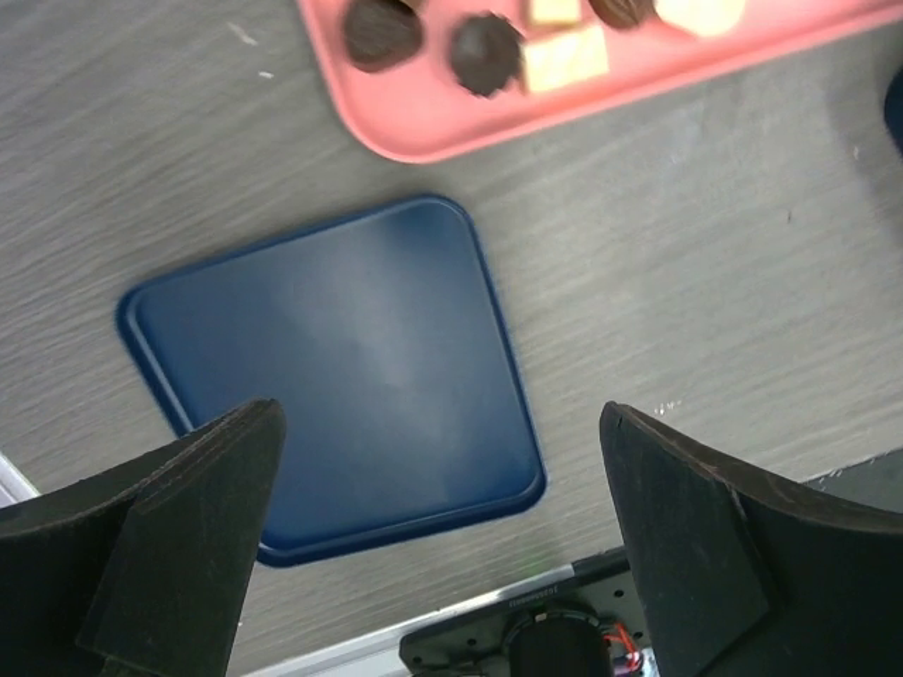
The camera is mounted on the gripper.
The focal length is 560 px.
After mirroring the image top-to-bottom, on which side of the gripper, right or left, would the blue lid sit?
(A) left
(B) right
A
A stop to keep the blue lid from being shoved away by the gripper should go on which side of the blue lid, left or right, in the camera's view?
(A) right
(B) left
B
